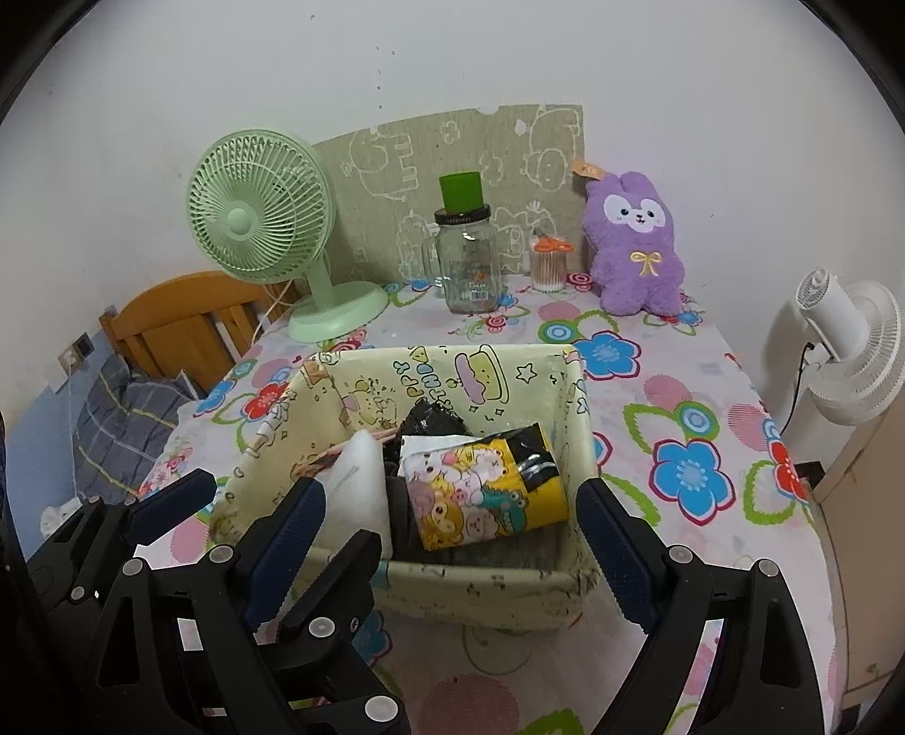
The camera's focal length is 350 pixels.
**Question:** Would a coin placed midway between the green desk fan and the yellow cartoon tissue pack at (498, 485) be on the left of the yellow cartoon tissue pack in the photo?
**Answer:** yes

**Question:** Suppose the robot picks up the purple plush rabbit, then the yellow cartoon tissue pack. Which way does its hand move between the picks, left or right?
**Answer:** left

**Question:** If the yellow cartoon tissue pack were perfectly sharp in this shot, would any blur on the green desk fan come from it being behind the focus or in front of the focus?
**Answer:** behind the focus

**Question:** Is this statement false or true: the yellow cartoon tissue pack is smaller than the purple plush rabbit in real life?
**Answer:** true

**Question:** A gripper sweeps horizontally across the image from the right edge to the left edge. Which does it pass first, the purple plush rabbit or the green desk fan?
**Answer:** the purple plush rabbit

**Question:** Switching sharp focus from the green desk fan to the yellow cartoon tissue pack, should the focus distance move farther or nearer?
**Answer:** nearer

